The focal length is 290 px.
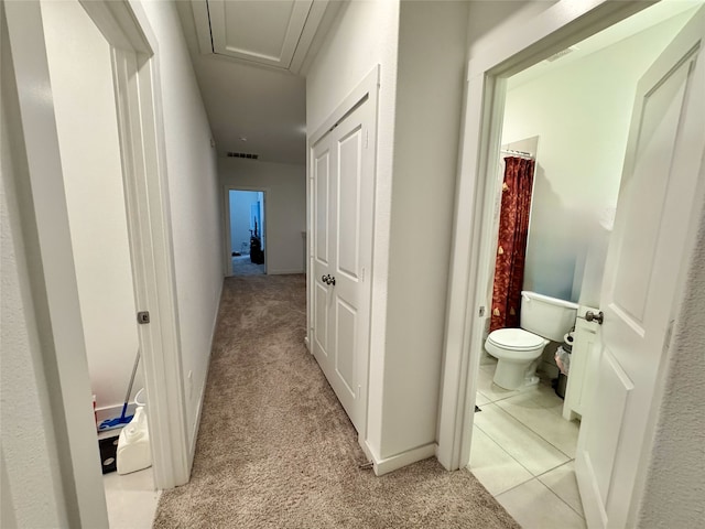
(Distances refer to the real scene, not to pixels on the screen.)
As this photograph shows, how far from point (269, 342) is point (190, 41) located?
2573 millimetres

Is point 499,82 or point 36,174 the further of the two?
point 499,82

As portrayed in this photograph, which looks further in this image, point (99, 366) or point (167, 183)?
point (99, 366)

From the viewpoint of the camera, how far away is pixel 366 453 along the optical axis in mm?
1555

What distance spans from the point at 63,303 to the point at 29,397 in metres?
0.15

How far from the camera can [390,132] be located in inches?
48.7

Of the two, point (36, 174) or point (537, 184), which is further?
point (537, 184)

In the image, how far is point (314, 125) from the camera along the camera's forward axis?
2.31m

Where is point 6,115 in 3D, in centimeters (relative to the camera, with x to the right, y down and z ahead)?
(-48, -21, 40)

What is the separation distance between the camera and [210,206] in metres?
3.66

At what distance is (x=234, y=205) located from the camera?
374 inches

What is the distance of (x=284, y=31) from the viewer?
1.92 m

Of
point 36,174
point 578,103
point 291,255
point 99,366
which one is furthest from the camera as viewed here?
point 291,255

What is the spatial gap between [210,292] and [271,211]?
3351mm

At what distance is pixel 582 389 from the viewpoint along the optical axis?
1795 mm

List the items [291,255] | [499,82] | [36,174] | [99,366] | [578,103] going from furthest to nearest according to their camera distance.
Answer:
[291,255]
[578,103]
[99,366]
[499,82]
[36,174]

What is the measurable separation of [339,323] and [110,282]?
4.64 ft

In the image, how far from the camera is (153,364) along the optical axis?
4.11 feet

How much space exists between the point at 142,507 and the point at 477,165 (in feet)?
6.93

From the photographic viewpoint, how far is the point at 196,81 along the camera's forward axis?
2557 mm

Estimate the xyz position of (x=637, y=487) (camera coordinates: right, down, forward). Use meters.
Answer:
(0.74, 0.58, 0.75)

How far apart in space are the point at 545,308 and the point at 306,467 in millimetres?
1975

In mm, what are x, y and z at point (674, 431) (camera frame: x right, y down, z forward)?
(694, 360, 619)
